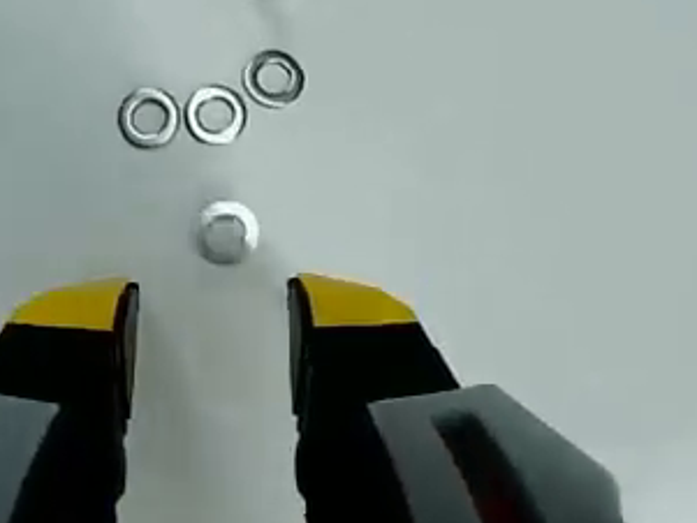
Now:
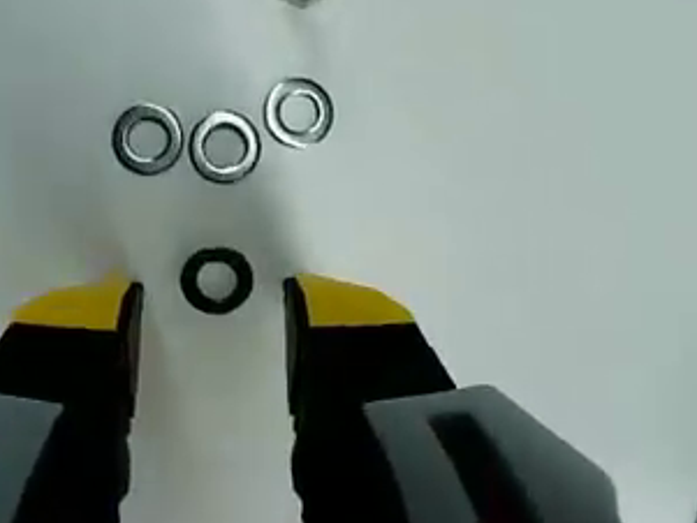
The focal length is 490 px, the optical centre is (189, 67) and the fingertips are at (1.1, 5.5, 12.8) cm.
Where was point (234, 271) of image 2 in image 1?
[238, 222]
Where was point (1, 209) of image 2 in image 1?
[19, 199]
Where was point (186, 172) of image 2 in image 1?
[184, 140]
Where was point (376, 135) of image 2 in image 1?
[345, 88]
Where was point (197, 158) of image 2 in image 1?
[193, 128]
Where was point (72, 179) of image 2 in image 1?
[80, 160]
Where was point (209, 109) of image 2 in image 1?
[196, 86]
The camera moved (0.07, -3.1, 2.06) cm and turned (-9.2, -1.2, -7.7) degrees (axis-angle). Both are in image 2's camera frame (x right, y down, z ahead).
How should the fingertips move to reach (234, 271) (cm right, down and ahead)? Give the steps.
In image 1: (238, 222)
Lens distortion: small
With the camera's turn undone = (238, 222) rotated by (9.2, 1.2, 7.7) degrees = (231, 145)
Parallax in y = 145 - 271 = -126 px
Pixels from centre = 145 - 67 = 78 px
Depth = (focal length * move down - pixels from centre * move ahead) / parallax = (490 * (-3.1) - 78 * 2.06) / (-126) = (-1519 - 160.68) / (-126) = -1679.68 / (-126) = 13.3 cm
Right of the camera: about 1.3 cm
Down from the camera: about 5.9 cm
From the fingertips = (right, down, depth) - fingertips = (1.3, 5.9, 13.3) - (1.1, 5.5, 12.8) = (0.2, 0.4, 0.5) cm
Is that point where the fingertips would close? maybe
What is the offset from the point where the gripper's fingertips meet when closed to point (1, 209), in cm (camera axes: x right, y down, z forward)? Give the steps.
In image 1: (19, 199)
Lens distortion: large, but it has little effect on this depth
With the camera's turn undone = (19, 199) rotated by (9.2, 1.2, 7.7) degrees = (24, 95)
Parallax in y = 95 - 209 = -114 px
Pixels from centre = 95 - 67 = 28 px
Depth = (focal length * move down - pixels from centre * move ahead) / parallax = (490 * (-3.1) - 28 * 2.06) / (-114) = (-1519 - 57.68) / (-114) = -1576.68 / (-114) = 13.8 cm
Right of the camera: about -5.8 cm
Down from the camera: about 4.4 cm
From the fingertips = (right, down, depth) - fingertips = (-5.8, 4.4, 13.8) - (1.1, 5.5, 12.8) = (-6.9, -1.1, 1.0) cm
Is that point where the fingertips would close? no
